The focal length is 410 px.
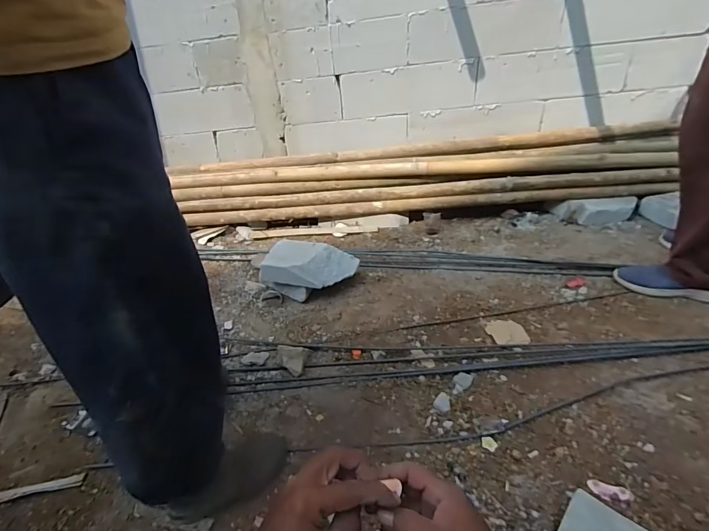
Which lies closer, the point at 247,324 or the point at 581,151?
the point at 247,324

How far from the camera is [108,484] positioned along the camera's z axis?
38.04 inches

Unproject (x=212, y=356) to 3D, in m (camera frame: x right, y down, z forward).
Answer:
(-0.257, 0.163, 0.701)

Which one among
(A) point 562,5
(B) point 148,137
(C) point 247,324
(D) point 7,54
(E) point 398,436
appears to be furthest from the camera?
(A) point 562,5

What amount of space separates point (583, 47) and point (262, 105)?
140.2 cm

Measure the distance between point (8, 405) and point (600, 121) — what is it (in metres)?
2.595

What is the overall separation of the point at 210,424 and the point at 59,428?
71.1cm

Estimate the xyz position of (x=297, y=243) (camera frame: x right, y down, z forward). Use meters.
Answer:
(-0.224, -0.081, 1.519)

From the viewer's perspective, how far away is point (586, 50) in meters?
1.824

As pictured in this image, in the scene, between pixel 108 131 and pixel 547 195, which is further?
pixel 547 195

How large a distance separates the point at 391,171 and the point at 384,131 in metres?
0.279

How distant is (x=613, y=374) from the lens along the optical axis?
117.0 centimetres

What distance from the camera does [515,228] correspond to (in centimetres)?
181.1

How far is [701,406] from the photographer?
1083mm

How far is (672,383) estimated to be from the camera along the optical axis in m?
1.134

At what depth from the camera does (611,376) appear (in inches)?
45.96

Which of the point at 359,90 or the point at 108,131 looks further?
the point at 359,90

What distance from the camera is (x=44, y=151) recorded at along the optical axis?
39.6cm

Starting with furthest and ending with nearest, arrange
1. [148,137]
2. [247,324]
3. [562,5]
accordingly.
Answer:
1. [562,5]
2. [247,324]
3. [148,137]

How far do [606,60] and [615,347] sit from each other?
127.4cm

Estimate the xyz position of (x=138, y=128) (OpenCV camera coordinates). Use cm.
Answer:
(-26.3, -16.6, 46.6)

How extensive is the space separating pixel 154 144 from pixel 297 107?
1.549 meters

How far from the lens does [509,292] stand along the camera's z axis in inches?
58.53
